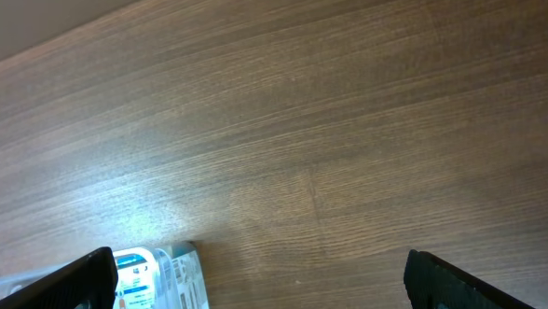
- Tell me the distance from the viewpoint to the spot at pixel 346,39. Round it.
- 34 cm
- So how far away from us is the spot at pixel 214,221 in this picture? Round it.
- 35 cm
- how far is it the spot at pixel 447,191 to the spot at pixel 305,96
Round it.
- 18 cm
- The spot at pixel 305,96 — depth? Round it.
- 34 cm
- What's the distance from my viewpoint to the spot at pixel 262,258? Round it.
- 33 cm
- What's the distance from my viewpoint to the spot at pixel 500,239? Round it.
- 29 cm
